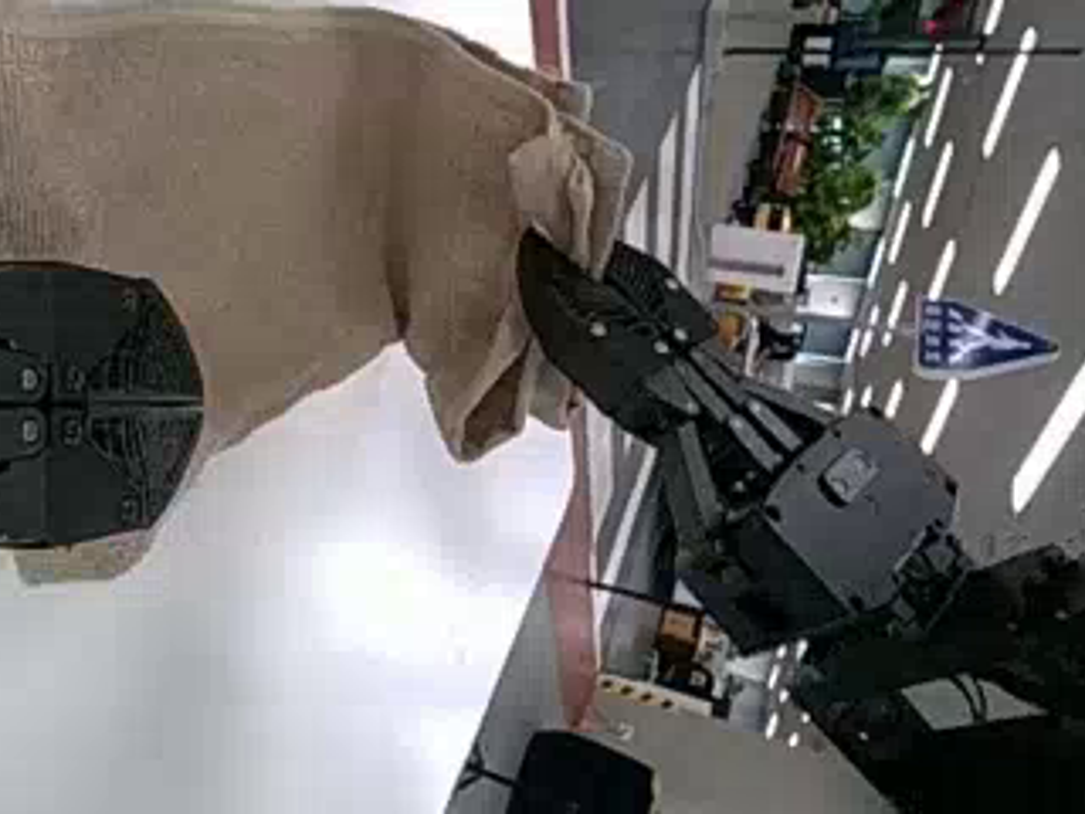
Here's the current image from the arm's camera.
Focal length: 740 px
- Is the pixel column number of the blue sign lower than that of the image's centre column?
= no
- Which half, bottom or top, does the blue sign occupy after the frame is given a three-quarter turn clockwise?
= top
